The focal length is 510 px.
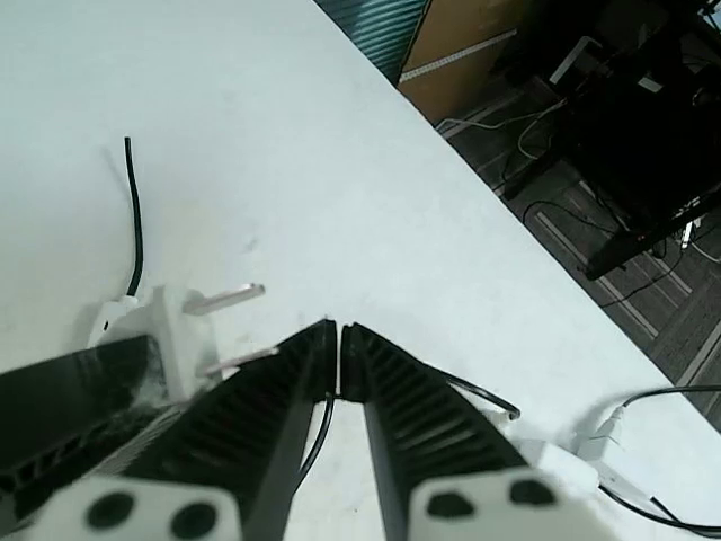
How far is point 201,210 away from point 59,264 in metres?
0.11

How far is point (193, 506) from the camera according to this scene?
7.5cm

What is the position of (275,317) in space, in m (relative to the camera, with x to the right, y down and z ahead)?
(-0.073, 0.035, 0.388)

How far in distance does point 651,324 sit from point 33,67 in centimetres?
153.0

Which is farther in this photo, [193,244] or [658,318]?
[658,318]

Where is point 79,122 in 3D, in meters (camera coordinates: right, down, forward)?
(-0.243, -0.124, 0.426)

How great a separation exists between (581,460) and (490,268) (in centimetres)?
17.6

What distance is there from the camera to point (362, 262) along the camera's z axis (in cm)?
43.6

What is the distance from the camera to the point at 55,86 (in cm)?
43.7

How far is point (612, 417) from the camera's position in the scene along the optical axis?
42.4 cm

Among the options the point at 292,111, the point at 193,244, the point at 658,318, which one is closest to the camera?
the point at 193,244

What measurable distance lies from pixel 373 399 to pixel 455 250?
37.6 cm

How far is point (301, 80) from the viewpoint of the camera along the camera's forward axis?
52.7cm

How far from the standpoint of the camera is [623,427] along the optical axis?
424 millimetres

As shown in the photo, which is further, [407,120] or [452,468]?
[407,120]

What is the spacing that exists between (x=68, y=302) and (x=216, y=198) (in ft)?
0.45

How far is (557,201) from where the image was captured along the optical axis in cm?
160.9

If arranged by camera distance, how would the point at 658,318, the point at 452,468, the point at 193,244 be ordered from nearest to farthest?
the point at 452,468 → the point at 193,244 → the point at 658,318

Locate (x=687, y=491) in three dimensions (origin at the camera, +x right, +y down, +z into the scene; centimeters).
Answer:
(25.6, 17.9, 41.0)

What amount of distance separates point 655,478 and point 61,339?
452mm

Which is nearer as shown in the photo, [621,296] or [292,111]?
[292,111]

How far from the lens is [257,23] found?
555mm

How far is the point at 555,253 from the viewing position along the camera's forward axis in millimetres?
1496
